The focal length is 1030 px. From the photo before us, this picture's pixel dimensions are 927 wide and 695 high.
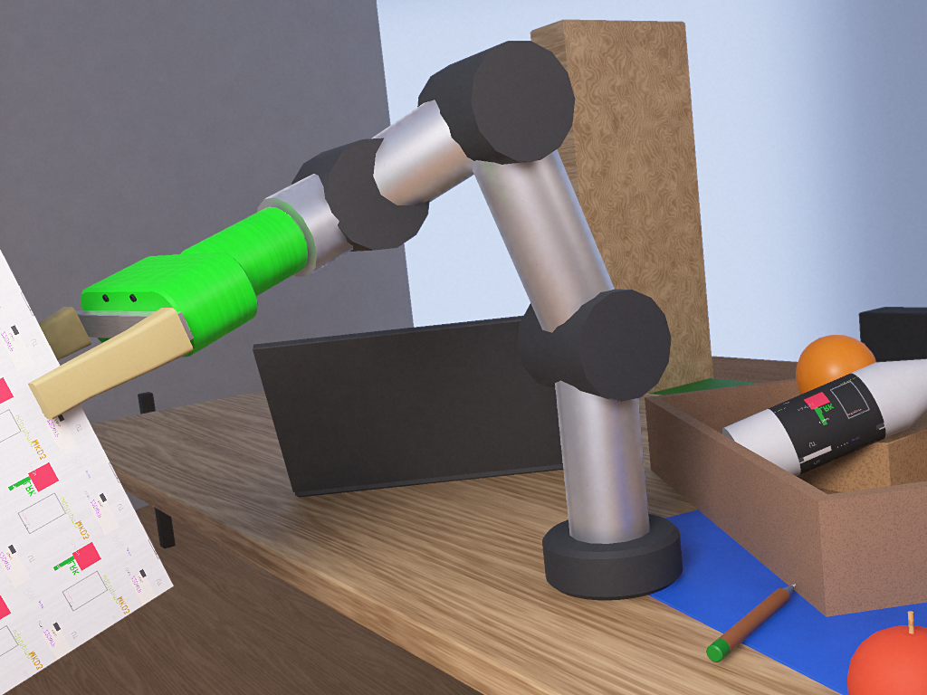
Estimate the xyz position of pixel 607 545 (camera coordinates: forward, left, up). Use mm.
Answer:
(724, -101, -139)

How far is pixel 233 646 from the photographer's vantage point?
9.266 feet

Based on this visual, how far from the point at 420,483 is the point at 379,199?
462mm

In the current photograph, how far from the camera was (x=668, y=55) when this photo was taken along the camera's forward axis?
2158 mm

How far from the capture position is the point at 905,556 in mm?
651

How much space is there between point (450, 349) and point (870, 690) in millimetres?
568

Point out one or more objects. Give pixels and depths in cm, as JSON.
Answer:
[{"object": "pen", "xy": [749, 623], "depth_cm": 63.1}]

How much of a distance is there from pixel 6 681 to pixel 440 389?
1.761 ft

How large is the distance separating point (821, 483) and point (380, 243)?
463mm

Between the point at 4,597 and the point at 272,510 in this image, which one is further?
the point at 272,510

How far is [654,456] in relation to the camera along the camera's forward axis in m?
1.027

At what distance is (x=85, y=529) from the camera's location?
22.02 inches

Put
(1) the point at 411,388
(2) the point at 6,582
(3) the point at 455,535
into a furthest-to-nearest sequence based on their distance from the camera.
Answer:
(1) the point at 411,388
(3) the point at 455,535
(2) the point at 6,582

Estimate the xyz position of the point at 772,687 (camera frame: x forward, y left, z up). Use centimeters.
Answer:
(57.1, -17.1, -18.8)

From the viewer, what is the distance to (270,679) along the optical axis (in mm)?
2589

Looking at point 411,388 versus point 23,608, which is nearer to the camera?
point 23,608

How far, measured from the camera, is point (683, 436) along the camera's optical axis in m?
0.915

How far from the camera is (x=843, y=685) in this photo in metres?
0.560
